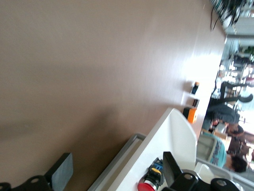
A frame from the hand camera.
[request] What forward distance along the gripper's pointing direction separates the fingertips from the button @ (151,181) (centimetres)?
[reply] about 9.9 centimetres
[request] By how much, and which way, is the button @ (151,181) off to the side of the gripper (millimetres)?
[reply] right: 51 millimetres
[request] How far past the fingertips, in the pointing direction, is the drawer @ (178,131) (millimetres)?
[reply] about 186 millimetres
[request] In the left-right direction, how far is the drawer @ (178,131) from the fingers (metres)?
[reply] right: 0.126 metres
